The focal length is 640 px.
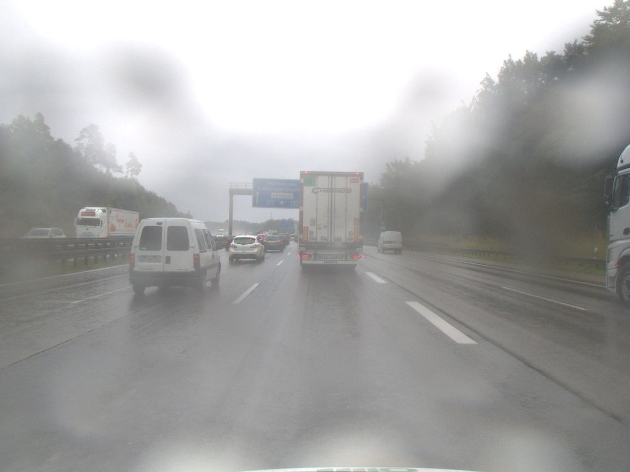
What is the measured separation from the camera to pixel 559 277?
25098 millimetres

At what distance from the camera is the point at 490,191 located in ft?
259

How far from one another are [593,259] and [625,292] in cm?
1958

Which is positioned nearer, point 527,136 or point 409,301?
point 409,301

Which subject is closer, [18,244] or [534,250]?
[18,244]

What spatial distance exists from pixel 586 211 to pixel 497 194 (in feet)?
92.1

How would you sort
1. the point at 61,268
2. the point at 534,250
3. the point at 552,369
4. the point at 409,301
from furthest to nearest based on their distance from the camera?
1. the point at 534,250
2. the point at 61,268
3. the point at 409,301
4. the point at 552,369

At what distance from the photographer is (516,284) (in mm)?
20765

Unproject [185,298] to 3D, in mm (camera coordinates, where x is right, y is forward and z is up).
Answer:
(-3137, 15490, -1440)

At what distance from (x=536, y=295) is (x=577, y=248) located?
79.6ft

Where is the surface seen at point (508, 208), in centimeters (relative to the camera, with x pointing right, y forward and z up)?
(2241, 7316, 305)

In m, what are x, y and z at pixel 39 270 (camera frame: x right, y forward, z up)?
(-10.36, 24.26, -1.24)

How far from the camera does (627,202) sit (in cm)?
1421

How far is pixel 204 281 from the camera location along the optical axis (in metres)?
15.5

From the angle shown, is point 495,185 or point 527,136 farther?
point 495,185

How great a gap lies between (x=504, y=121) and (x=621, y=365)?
67.5 m

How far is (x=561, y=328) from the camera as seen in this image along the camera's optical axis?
1069cm

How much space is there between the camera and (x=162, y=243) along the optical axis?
15.5 meters

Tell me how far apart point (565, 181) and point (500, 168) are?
7194 millimetres

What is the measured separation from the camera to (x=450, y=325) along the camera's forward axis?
10.9 meters

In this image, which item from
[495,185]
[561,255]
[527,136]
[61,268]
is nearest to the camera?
[61,268]

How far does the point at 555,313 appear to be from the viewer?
13065 millimetres

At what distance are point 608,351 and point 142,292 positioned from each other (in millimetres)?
10776
